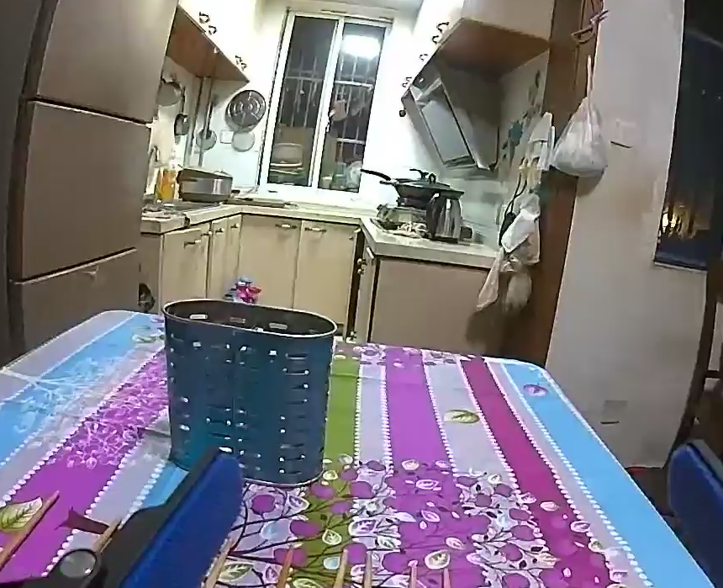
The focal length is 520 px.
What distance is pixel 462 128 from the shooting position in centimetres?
236.7

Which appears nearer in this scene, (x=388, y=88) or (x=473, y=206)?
(x=473, y=206)

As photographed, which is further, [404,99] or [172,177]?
[404,99]

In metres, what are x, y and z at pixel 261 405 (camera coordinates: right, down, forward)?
(-0.084, 0.090, 0.414)

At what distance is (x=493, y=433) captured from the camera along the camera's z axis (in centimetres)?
57.0

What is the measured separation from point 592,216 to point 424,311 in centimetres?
69.5

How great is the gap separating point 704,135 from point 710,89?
19.6cm

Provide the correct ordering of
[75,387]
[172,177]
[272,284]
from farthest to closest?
1. [272,284]
2. [172,177]
3. [75,387]

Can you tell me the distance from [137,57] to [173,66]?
191.0cm

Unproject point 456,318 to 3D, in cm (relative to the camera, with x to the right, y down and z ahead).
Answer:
(35.0, 9.0, 189.6)

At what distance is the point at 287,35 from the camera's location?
3463mm

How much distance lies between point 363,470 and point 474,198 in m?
2.350

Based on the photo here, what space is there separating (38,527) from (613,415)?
184.5 cm

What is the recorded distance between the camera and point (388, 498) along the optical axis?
1.407 ft

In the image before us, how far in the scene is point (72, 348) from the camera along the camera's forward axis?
0.669m

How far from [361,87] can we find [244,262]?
1533 millimetres

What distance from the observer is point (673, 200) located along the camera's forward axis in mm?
1605

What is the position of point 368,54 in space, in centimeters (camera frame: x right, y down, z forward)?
(-0.4, -177.2, 355.1)

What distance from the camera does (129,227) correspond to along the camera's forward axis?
1.320 m

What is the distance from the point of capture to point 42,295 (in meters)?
0.941

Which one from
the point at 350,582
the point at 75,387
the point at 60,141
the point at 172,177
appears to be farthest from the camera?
the point at 172,177

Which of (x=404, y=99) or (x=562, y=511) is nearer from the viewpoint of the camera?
(x=562, y=511)

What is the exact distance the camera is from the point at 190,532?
9.0 centimetres
